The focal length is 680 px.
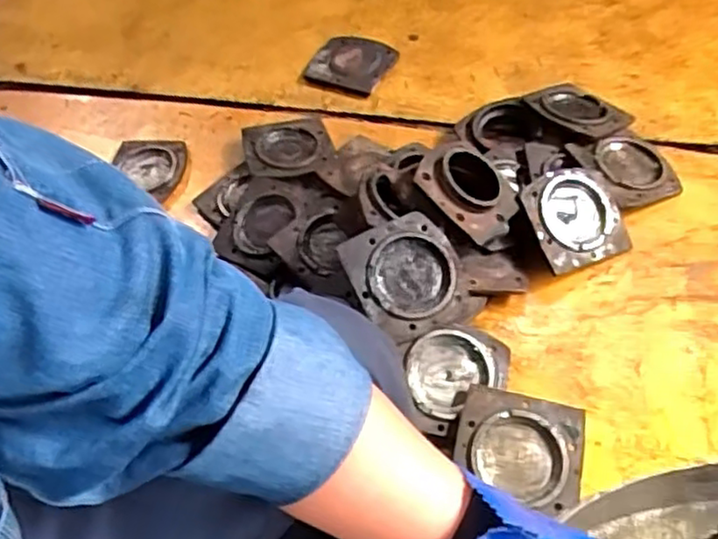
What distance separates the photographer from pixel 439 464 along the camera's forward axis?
371 mm

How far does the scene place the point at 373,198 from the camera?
1.08m

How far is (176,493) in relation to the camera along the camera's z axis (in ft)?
1.34

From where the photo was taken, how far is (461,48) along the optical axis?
189.2 cm

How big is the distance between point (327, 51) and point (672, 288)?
1.14m

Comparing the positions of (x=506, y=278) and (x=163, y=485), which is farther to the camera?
(x=506, y=278)

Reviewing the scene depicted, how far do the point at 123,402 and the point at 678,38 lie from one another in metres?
1.92

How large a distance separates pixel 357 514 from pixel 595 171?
1.00 m

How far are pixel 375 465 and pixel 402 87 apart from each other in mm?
1525

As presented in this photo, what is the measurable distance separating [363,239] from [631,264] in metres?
0.46

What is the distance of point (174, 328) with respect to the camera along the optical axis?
0.30 metres

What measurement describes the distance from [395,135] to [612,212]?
0.55 metres

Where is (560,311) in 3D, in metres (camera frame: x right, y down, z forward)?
(0.320, 0.066, 1.076)

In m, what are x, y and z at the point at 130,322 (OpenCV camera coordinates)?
(-0.097, 0.022, 0.288)

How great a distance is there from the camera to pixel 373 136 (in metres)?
1.51

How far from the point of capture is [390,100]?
63.81 inches

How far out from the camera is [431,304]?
96.6cm

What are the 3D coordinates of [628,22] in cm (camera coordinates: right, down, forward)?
(81.3, -74.7, 204.8)

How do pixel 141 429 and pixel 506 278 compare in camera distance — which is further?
pixel 506 278

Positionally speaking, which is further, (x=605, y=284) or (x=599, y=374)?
(x=605, y=284)

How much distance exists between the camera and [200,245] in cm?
34.4

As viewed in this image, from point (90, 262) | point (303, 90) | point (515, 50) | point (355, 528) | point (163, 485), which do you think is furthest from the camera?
point (515, 50)

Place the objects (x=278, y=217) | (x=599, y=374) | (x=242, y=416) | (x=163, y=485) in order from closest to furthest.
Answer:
(x=242, y=416) < (x=163, y=485) < (x=599, y=374) < (x=278, y=217)
